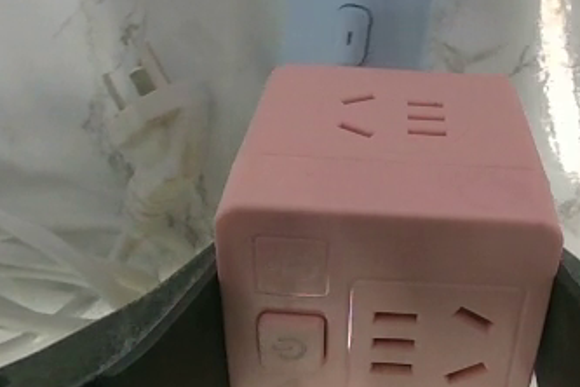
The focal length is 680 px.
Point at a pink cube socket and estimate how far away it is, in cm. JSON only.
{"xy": [391, 239], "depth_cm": 11.3}
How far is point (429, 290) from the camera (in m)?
0.12
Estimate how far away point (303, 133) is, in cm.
13.2
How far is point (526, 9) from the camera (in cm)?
22.3
